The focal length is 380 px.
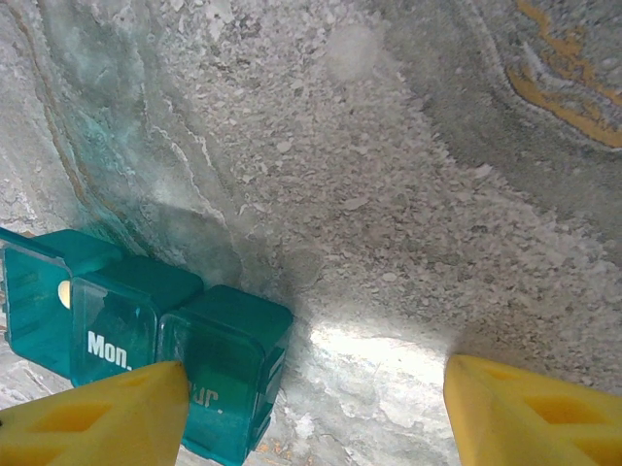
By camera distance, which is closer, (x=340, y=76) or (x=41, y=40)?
(x=340, y=76)

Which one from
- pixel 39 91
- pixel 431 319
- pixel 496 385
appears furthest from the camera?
pixel 39 91

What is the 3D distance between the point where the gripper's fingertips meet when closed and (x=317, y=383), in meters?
0.020

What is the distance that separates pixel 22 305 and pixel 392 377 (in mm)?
114

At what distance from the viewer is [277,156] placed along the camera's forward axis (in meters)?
0.097

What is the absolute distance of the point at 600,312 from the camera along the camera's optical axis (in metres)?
0.082

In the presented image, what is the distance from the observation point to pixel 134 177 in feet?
0.372

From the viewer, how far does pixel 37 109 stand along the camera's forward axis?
0.391ft

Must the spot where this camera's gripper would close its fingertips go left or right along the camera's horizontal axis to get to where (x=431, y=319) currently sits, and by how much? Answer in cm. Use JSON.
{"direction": "right", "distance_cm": 2.9}

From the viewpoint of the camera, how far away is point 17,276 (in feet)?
0.370

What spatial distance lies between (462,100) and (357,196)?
3.1 cm

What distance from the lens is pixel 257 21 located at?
0.297ft

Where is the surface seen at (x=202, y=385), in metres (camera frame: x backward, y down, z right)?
(-0.092, 0.037, -0.027)

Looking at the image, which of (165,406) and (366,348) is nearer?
(165,406)

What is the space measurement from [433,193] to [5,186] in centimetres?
14.4

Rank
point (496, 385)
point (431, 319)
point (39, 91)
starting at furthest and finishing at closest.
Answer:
1. point (39, 91)
2. point (431, 319)
3. point (496, 385)

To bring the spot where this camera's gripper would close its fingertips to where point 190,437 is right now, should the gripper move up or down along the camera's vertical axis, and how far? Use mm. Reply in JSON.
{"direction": "down", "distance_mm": 18}

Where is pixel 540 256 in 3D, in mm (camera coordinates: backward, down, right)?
(-83, 5, 51)

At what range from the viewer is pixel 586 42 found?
72 mm

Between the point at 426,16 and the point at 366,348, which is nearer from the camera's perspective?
the point at 426,16

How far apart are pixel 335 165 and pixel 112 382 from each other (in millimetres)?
69

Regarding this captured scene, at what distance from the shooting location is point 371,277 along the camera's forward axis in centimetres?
9.7

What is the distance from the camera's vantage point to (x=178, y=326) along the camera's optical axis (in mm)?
91

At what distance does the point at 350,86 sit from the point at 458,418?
0.080 meters

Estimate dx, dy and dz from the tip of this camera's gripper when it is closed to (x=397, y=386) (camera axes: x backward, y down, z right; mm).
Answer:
(-10, 6, 22)

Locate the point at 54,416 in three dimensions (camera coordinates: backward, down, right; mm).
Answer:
(-68, 33, -47)
